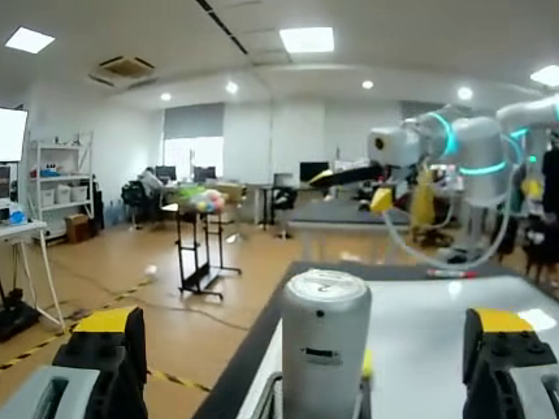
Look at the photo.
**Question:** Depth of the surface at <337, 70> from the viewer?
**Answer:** Looks like 11.8 feet.

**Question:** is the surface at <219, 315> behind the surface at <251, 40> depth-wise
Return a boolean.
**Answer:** false

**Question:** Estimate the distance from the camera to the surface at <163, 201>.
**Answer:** Estimated at 15.7 feet.

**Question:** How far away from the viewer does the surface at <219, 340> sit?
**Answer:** It's roughly 5.2 feet from the lens.

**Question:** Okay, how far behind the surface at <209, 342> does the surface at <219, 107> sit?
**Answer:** Just about 11.5 feet.

